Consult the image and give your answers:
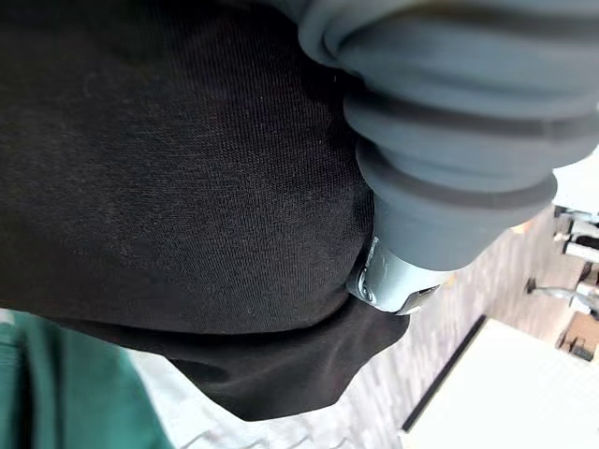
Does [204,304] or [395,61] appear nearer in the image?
[395,61]

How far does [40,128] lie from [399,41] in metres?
0.101

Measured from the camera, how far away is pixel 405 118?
71 millimetres

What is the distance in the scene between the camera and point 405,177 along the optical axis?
0.083 meters

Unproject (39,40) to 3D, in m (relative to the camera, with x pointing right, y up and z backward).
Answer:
(-0.071, 0.051, -0.074)

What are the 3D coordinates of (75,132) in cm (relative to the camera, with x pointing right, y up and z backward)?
(-6.9, 3.0, -8.4)

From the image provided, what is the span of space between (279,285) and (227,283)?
17 millimetres

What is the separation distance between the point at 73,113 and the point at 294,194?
0.069 metres

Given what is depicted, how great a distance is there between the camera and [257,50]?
73mm

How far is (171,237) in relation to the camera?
3.28 inches

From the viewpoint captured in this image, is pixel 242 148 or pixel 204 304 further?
pixel 204 304

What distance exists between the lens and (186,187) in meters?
0.076

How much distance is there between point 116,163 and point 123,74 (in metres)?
0.024

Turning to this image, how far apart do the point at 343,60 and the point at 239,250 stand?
0.058m

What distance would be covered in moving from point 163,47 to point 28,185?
0.058 metres

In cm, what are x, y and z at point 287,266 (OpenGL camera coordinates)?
(-0.6, -1.1, -9.1)

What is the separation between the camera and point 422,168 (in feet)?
0.260

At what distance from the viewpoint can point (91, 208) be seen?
8.3 cm

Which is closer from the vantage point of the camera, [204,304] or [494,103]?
[494,103]

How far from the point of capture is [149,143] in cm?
7.9

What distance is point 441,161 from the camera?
7.3 centimetres
